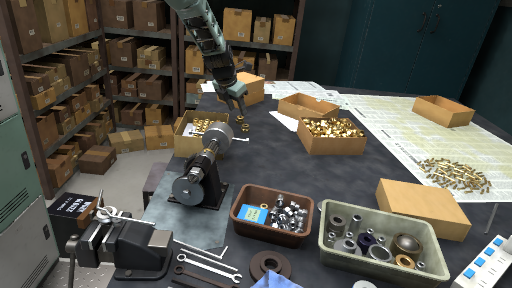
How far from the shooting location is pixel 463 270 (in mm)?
615

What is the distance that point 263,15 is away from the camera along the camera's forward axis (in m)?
2.572

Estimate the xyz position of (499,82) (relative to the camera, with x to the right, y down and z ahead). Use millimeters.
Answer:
(1726, -436, 2234)

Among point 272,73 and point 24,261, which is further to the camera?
point 272,73

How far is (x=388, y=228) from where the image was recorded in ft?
2.188

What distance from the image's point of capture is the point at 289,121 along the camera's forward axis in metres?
1.172

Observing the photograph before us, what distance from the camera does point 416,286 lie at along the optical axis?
55.2 centimetres

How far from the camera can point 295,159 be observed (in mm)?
931

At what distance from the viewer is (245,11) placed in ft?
7.198

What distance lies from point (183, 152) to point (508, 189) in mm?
926

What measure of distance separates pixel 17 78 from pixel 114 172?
2.651 feet

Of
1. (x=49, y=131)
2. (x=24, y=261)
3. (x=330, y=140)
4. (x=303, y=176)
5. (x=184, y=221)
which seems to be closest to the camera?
(x=184, y=221)

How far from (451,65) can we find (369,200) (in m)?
2.011

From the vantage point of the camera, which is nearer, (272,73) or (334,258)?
(334,258)

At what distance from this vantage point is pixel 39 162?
165.9 cm

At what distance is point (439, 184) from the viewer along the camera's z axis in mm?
879

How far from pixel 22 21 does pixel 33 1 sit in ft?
0.801

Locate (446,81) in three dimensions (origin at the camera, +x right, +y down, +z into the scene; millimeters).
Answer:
(1416, -465, 2343)

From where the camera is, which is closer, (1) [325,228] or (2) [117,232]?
(2) [117,232]

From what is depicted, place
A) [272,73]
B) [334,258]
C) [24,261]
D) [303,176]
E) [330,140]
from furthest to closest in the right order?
1. [272,73]
2. [24,261]
3. [330,140]
4. [303,176]
5. [334,258]

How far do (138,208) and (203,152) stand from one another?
4.243ft

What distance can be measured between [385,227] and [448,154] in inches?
21.95

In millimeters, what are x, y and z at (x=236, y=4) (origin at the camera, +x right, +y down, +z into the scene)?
(-157, -1123, 2537)
